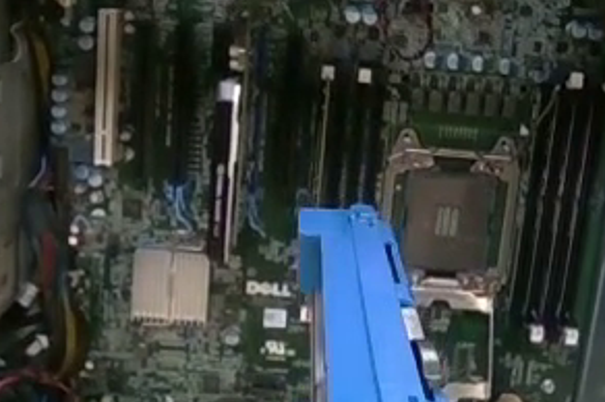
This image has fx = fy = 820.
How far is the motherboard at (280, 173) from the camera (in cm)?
47.7
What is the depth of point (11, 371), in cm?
43.0
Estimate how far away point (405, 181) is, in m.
0.477
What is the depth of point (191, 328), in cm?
50.0
